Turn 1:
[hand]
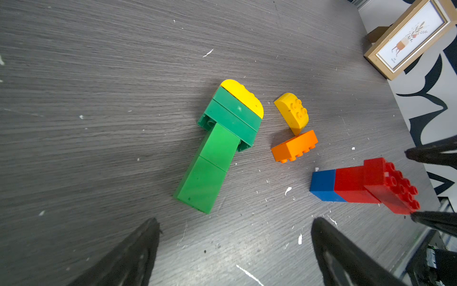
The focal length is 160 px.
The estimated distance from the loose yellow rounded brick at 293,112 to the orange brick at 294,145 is 0.06 meters.
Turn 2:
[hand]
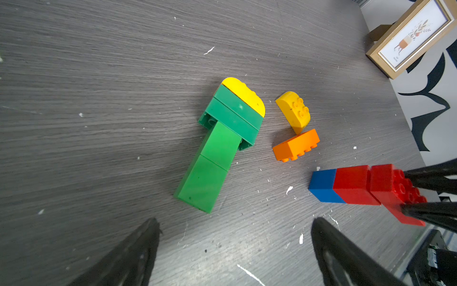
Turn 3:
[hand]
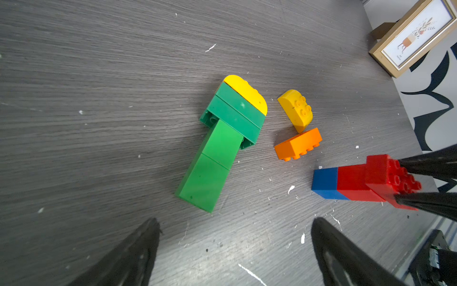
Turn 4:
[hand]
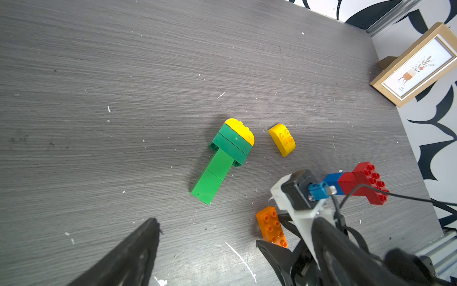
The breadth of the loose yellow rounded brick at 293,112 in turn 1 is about 0.04 meters.
